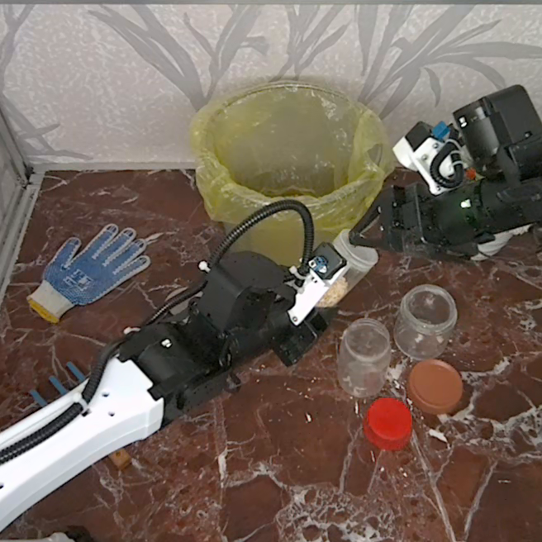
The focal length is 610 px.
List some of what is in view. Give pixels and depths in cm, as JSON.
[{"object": "brown jar lid", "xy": [434, 387], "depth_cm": 92.1}, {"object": "brown-lidded oatmeal jar", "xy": [423, 325], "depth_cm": 88.8}, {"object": "red jar lid", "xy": [388, 422], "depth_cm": 88.6}, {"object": "red-lidded oatmeal jar", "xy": [363, 352], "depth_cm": 84.3}, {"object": "blue dotted white work glove", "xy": [74, 278], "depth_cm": 105.9}]
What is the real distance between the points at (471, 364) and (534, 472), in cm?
17.4
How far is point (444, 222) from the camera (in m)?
0.607
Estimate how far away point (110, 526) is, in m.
0.818
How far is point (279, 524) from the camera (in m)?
0.813
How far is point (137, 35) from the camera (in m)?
1.042
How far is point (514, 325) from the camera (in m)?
1.009
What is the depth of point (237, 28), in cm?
103.7
